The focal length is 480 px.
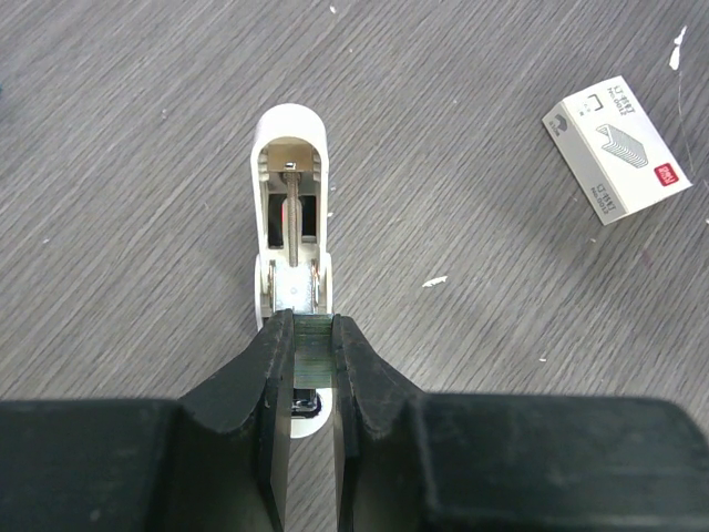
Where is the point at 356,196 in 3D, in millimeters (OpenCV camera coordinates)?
(0, -29, 201)

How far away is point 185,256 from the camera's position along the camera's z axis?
18.8 cm

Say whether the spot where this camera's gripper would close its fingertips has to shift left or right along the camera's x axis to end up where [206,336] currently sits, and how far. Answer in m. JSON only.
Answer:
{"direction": "left", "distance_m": 0.043}

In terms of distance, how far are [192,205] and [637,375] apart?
190 millimetres

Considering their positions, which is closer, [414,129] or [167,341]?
[167,341]

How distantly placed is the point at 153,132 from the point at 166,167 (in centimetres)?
1.8

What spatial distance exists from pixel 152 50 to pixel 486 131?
0.508 ft

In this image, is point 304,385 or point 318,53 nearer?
point 304,385

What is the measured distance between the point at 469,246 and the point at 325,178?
3.34 inches

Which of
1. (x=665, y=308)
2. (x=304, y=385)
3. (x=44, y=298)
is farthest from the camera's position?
(x=665, y=308)

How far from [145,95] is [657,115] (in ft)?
0.75

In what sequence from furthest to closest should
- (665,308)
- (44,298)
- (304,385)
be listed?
(665,308) → (44,298) → (304,385)

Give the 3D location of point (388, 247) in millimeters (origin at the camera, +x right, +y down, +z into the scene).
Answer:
(13, -7, 197)

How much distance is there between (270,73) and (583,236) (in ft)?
0.50

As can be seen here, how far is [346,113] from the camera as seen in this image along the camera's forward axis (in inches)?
8.30

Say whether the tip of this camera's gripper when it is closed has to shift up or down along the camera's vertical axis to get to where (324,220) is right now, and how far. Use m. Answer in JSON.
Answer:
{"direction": "up", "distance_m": 0.033}

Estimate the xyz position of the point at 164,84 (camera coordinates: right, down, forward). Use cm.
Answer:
(-8.5, -8.1, 20.6)

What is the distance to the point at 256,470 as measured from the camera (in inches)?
2.40

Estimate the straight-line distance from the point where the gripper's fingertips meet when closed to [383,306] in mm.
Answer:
49

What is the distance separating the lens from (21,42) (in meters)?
0.20

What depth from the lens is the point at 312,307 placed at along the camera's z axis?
0.17 m

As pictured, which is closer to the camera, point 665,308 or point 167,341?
point 167,341

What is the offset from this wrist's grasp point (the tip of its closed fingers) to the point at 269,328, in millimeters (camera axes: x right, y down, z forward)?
(-8, -2, -23)

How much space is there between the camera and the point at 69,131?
19.6 cm

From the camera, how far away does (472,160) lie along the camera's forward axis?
21.1 cm

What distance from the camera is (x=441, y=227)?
20.2cm

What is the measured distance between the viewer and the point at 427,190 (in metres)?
0.20
